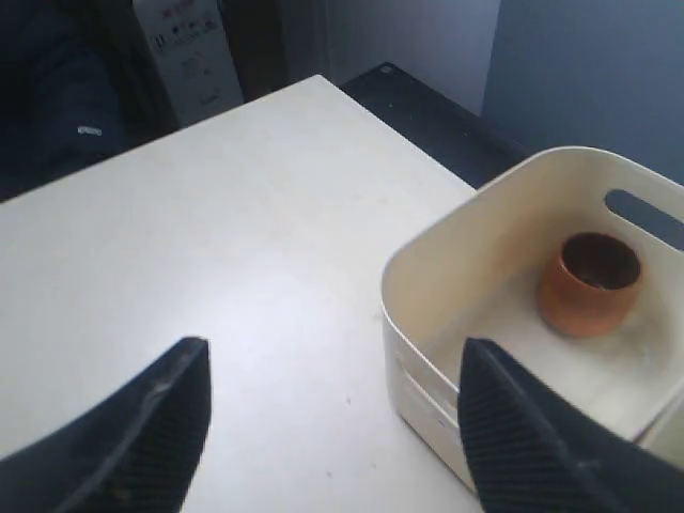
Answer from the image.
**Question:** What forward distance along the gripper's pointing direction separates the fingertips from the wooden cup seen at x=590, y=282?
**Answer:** Close to 29.8 centimetres.

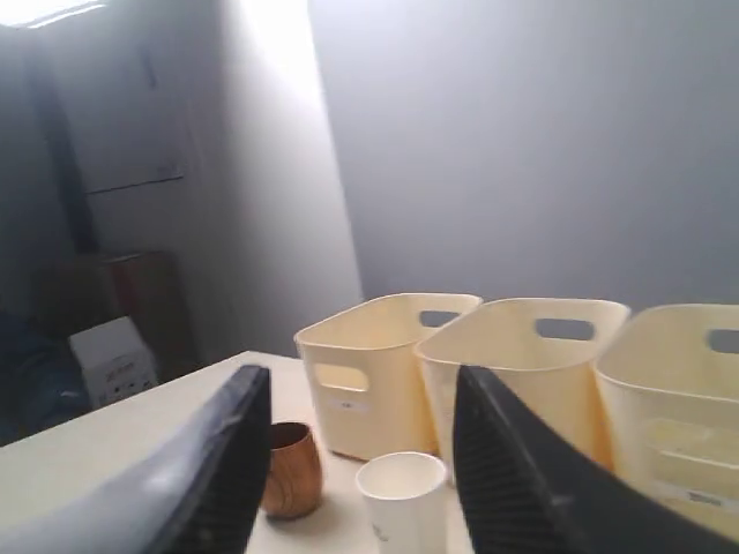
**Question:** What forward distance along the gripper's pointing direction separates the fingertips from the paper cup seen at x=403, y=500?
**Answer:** Close to 23.6 centimetres.

